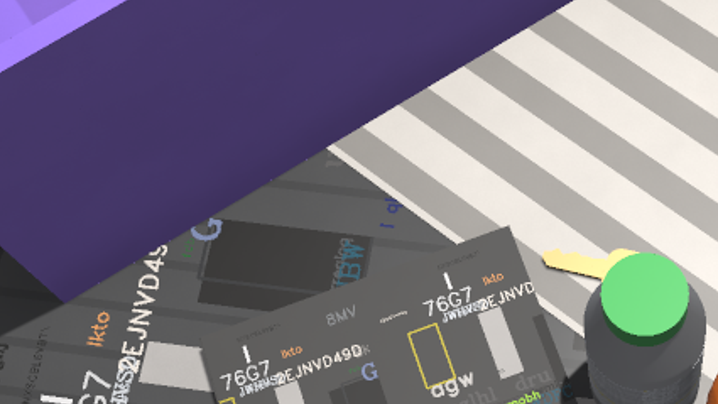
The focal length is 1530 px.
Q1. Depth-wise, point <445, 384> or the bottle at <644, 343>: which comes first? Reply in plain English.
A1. In the depth comparison of point <445, 384> and the bottle at <644, 343>, the closer one is the bottle at <644, 343>.

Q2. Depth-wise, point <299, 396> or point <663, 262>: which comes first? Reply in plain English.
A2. In the depth comparison of point <299, 396> and point <663, 262>, the closer one is point <663, 262>.

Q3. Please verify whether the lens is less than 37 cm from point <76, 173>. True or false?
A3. false

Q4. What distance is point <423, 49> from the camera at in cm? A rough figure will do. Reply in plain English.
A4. As far as I can tell, point <423, 49> is 65 cm from the camera.

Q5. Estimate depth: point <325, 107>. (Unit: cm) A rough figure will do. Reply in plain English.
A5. In camera coordinates, point <325, 107> has a depth of 65 cm.

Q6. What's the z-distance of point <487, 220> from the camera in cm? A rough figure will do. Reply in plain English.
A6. From where the picture was taken, point <487, 220> is about 65 cm away.

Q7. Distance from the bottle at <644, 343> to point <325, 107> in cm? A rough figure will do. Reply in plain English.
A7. As the crow flies, point <325, 107> to the bottle at <644, 343> is 19 cm.

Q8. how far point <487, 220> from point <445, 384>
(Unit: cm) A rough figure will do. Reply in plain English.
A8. In the real scene, point <487, 220> and point <445, 384> are separated by 8 cm, point to point.

